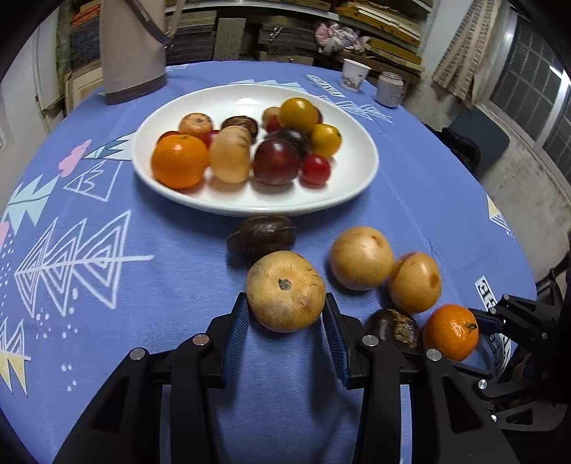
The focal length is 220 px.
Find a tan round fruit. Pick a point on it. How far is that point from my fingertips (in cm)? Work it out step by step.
Where the fingertips would meet: at (286, 300), depth ≈ 13.1 cm
Tan round fruit: at (284, 287), depth ≈ 10.6 cm
Ahead = object depth - fingertip depth = 10.6 - 13.1 = -2.5 cm
Right of the fingertips ≈ -0.1 cm
Down from the fingertips ≈ -1.3 cm
Total distance = √(ahead² + right² + down²) = √((-2.5)² + (-0.1)² + (-1.3)²) = 2.8 cm
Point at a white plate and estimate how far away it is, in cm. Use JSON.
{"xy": [355, 161], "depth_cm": 21.5}
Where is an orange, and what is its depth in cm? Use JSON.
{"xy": [179, 161], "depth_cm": 13.7}
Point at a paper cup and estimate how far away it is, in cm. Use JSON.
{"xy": [353, 71], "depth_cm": 41.4}
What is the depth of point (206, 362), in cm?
6.8
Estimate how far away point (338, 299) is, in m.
0.147
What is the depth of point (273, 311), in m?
0.103
